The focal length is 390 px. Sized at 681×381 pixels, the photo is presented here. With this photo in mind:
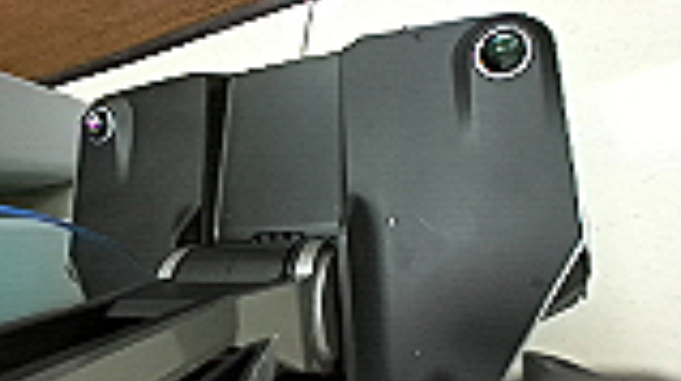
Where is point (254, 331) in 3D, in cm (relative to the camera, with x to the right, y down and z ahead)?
(-6.2, 10.3, 28.2)

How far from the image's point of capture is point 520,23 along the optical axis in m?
0.40

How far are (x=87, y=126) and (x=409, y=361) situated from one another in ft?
1.73

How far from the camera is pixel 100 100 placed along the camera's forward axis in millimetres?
554

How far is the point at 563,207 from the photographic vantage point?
1.210 feet

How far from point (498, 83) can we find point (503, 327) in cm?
24.2

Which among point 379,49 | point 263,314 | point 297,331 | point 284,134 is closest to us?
point 263,314

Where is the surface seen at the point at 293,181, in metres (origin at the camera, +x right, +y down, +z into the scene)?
(-0.059, -0.011, 0.483)

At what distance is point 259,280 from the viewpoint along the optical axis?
13.38 inches

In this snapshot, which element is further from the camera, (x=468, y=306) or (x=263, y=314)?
(x=468, y=306)

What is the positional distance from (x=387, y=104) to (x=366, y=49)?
0.07 metres

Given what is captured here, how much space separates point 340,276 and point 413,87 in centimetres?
21.8

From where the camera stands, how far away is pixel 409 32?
1.434 ft

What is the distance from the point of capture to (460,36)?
419mm

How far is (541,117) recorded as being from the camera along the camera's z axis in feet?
1.26

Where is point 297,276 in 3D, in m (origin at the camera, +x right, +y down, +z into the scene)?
(-0.037, 0.074, 0.335)

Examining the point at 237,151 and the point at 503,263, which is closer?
the point at 503,263

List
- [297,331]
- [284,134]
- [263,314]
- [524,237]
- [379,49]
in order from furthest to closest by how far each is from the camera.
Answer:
[284,134] → [379,49] → [524,237] → [297,331] → [263,314]

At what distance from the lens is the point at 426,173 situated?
40.8cm

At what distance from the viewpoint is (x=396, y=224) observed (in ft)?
1.33

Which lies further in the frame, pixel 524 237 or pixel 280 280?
pixel 524 237

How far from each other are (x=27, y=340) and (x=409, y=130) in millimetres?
358

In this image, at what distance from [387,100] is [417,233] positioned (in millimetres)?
150
